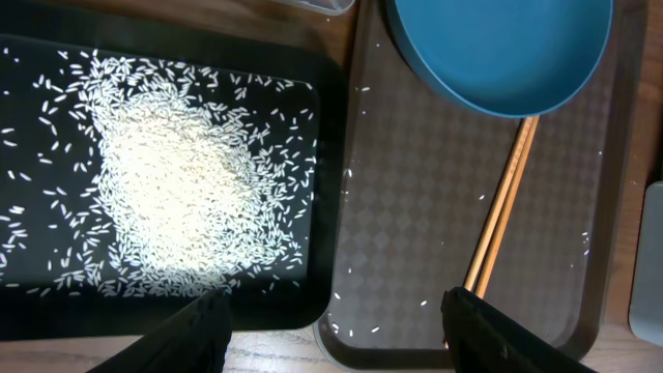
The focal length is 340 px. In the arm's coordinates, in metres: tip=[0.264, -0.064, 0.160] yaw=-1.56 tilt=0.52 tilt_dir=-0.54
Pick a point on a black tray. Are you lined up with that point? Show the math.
Black tray: at (54, 26)
Where the gripper would land: (268, 227)
Offset right in the image ≈ -0.130 m
Offset up in the image ≈ 0.126 m
Image right, in the arm's axes = (cos(yaw), sin(yaw)) = (cos(-1.56), sin(-1.56)) = (0.011, -1.000)
Image up, in the arm's axes = (-sin(yaw), cos(yaw)) = (1.000, 0.011)
Move = offset right * image right + offset up * image up = -0.130 * (0.011, -1.000) + 0.126 * (1.000, 0.011) = (0.125, 0.131) m
Target = tip + move = (0.264, -0.064) + (0.125, 0.131) = (0.389, 0.067) m
Length of the move = sqrt(0.125^2 + 0.131^2) = 0.181 m
Lined up (within 0.02 m)? 0.181 >= 0.02, so no
